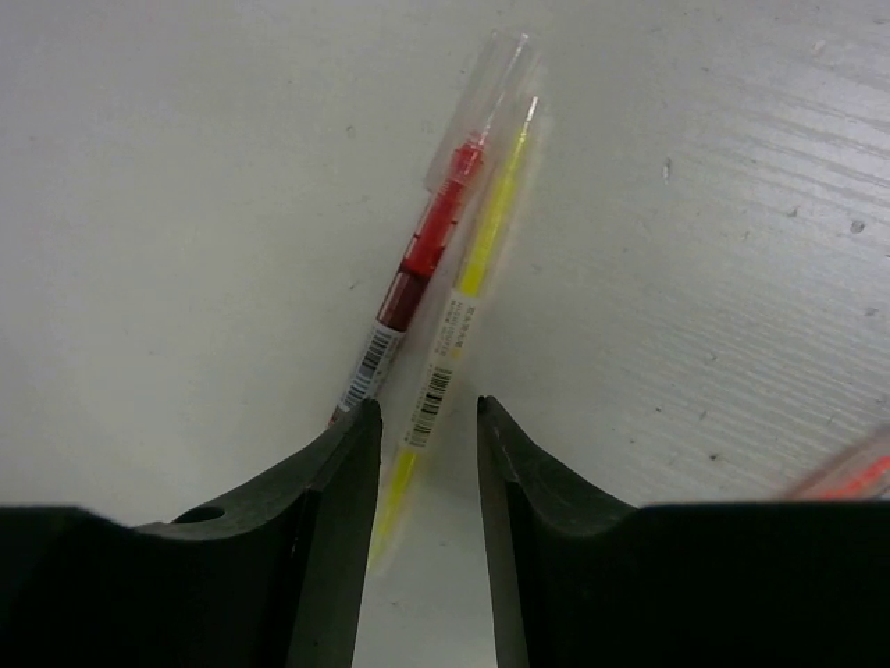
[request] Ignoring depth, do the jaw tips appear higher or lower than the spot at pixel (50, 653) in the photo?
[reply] In the photo, the jaw tips appear higher than the spot at pixel (50, 653).
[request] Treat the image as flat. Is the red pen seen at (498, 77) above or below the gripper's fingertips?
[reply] The red pen seen at (498, 77) appears above the gripper's fingertips in the image.
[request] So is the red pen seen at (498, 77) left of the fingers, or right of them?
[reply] Right, judging by the image.
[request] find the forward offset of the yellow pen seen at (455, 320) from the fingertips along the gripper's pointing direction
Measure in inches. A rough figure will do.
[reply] Roughly 1 inch.
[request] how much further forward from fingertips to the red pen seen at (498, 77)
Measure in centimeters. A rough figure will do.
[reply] Still 7 centimeters.
